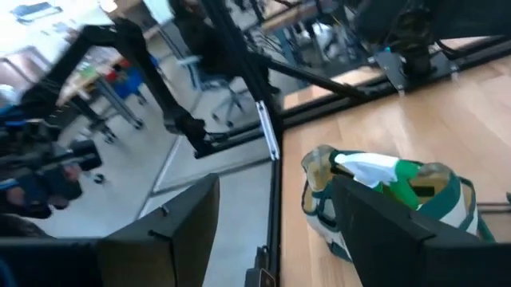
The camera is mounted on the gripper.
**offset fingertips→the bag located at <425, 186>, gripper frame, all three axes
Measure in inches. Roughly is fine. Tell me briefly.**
The fingertips need to go 6 inches to the right, 3 inches down and 5 inches forward.

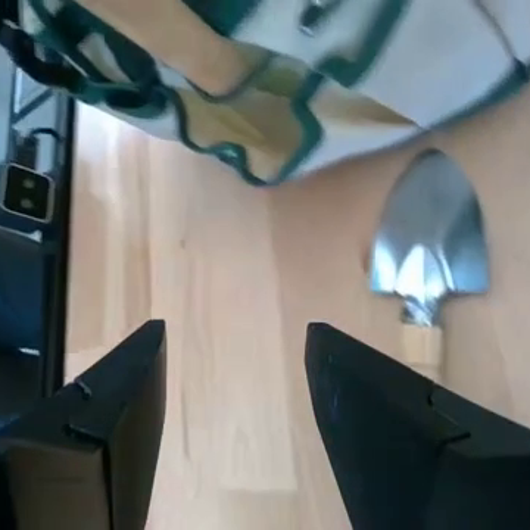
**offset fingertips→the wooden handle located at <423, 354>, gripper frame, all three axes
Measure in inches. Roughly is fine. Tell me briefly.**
The fingertips need to go 3 inches to the right, 2 inches down and 3 inches forward.

